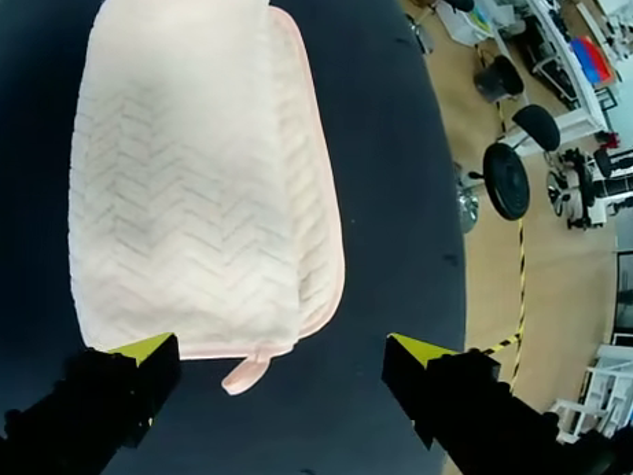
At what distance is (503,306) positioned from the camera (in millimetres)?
1340

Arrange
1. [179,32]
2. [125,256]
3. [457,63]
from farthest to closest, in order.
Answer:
[457,63] → [179,32] → [125,256]

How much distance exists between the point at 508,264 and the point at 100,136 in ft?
5.789

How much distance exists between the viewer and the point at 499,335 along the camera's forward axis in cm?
131.9

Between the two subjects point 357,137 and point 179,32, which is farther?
point 357,137

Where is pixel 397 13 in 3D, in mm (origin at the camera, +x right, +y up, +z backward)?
(129, 325, -317)

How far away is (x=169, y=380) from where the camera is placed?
8.7 cm

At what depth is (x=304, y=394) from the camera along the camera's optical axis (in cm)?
23.0

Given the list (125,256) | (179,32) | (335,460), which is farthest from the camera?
(335,460)

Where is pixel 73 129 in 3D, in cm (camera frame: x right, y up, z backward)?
(-22.0, 10.2, -18.3)

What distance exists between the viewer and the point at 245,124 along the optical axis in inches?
8.21

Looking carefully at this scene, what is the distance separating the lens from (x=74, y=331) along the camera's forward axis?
17.2cm

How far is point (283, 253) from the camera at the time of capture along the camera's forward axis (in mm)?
210

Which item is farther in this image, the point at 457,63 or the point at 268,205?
the point at 457,63

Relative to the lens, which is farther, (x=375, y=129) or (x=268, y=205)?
(x=375, y=129)

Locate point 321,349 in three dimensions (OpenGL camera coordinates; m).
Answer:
(0.006, -0.097, -0.239)

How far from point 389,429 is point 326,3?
0.505 meters

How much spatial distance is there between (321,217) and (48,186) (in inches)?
9.99

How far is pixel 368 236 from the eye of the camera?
10.31 inches

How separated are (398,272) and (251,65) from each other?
0.231 m

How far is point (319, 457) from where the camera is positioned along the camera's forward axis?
0.747ft

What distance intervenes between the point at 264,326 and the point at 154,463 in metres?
0.190

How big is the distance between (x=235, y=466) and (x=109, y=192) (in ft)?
0.865
